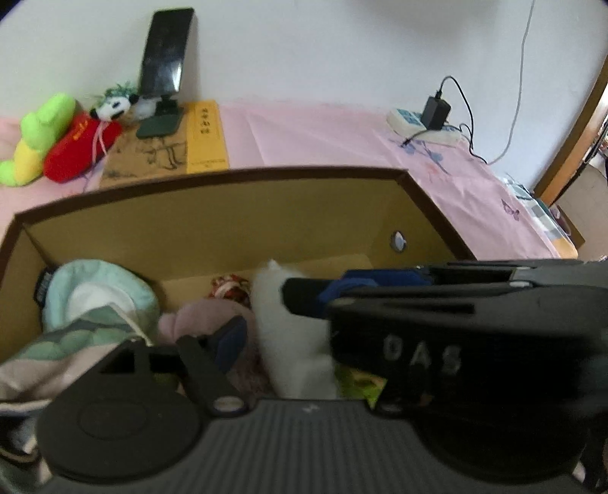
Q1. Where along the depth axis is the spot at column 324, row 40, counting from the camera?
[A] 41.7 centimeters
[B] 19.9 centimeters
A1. [A] 41.7 centimeters

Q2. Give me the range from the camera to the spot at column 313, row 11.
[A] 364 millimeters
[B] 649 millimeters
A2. [A] 364 millimeters

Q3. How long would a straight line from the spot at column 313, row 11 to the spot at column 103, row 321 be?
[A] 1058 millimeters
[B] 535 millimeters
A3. [B] 535 millimeters

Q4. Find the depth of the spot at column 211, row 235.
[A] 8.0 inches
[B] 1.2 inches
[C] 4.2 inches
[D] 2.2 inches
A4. [A] 8.0 inches

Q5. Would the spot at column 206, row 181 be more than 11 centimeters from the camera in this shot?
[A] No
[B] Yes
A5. [B] Yes

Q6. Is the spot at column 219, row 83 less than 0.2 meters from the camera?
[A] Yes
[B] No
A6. [B] No

